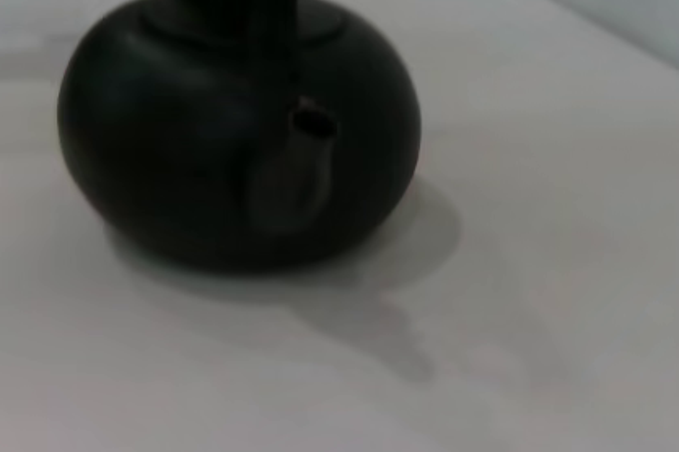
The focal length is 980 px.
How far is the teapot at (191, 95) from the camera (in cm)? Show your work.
Physical size ≈ 11.3 cm
Edges: (67, 164), (348, 10)
Size in the image = √((348 − 67)² + (164 − 10)²) = 320 px
Distance = focal length × physical size / size in the image = 980 × 11.3 / 320 = 34.6 cm
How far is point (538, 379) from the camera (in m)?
0.323
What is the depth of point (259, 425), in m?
0.293
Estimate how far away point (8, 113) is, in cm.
46.0
